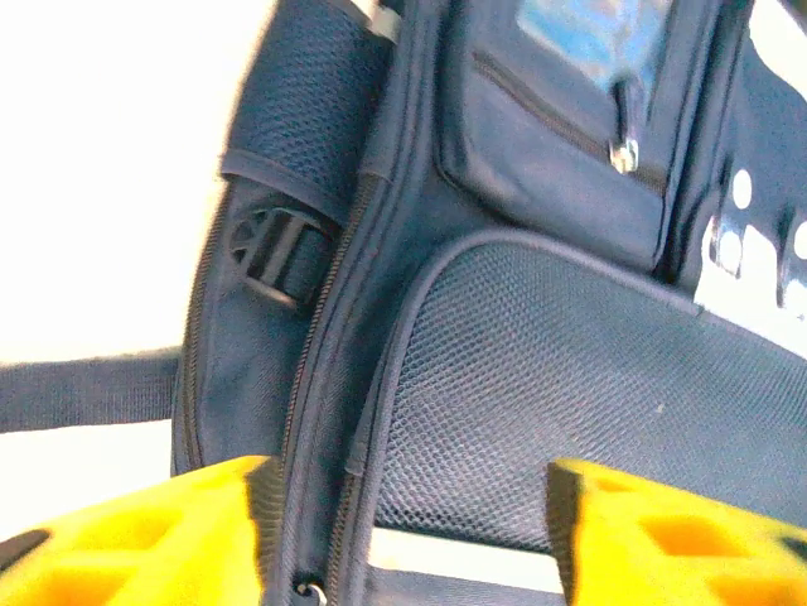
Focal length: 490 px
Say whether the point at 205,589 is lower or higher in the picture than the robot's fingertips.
lower
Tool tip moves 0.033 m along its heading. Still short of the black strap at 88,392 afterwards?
yes
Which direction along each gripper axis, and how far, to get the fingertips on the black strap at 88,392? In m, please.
0.12 m left, then 0.04 m down, then 0.08 m forward
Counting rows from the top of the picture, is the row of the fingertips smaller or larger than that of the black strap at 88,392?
larger
